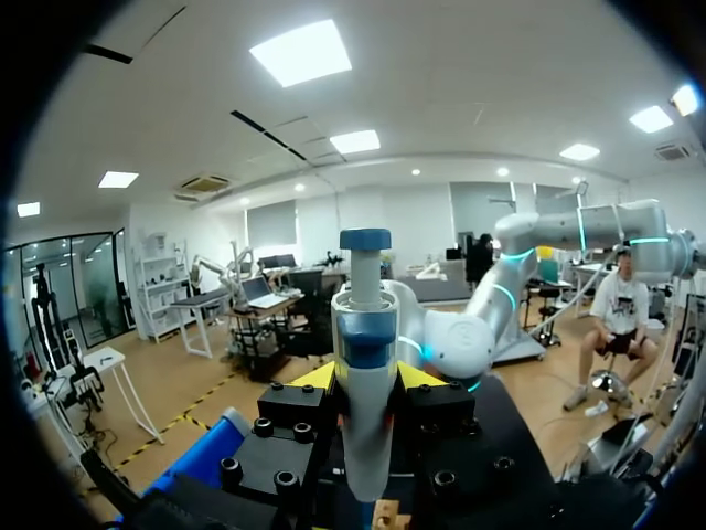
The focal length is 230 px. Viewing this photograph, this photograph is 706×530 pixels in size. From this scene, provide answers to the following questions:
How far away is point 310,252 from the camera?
554.6cm

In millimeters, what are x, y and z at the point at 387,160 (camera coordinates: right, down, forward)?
(378, -1858, 3437)

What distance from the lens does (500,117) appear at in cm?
190.2

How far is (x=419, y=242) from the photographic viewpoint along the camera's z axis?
5.094 meters

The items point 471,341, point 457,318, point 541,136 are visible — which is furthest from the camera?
point 541,136

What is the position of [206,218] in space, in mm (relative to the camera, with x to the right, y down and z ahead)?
(-3730, -1382, 4531)

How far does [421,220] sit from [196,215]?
203.21 inches

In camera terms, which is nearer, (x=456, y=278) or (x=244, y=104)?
(x=244, y=104)

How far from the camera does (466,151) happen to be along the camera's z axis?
3145mm

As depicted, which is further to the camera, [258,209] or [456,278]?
[258,209]

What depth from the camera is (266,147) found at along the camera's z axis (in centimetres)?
253.1

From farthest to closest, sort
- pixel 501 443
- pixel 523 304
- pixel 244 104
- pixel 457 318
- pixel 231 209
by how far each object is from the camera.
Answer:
pixel 231 209
pixel 523 304
pixel 244 104
pixel 501 443
pixel 457 318

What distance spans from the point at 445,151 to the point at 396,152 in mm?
795

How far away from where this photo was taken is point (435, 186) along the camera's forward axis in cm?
490.5

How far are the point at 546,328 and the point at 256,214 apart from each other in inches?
255.66

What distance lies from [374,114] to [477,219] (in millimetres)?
3768

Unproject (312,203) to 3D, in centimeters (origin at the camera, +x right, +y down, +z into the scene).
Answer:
(-123.6, -174.4, 536.0)

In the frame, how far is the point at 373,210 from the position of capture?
5158 millimetres

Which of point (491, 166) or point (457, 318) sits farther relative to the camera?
point (491, 166)

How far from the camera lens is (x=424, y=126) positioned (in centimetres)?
238.8

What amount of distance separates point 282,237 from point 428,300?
15.509 ft

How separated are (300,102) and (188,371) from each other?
3.175 metres

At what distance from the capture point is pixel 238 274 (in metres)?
2.804
